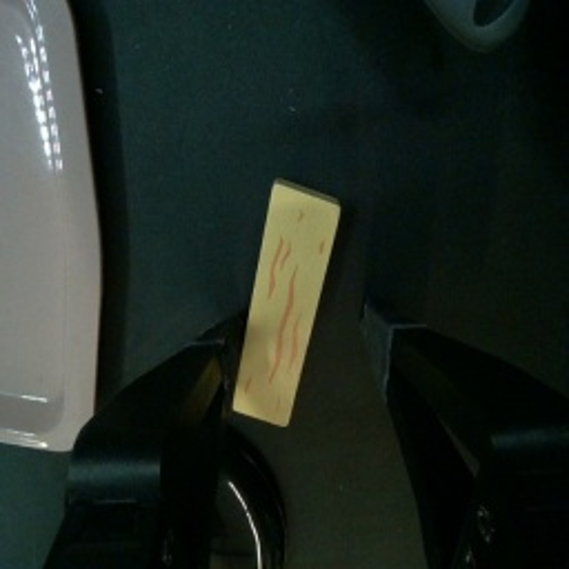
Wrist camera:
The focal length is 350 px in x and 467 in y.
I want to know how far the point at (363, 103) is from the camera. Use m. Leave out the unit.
0.117
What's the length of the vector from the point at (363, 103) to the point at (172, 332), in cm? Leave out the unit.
10.0
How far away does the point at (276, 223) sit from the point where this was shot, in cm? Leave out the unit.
12.2
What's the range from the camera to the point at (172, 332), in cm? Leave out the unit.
14.7
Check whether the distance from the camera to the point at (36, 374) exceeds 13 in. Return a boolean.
false
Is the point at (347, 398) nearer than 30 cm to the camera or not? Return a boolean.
true
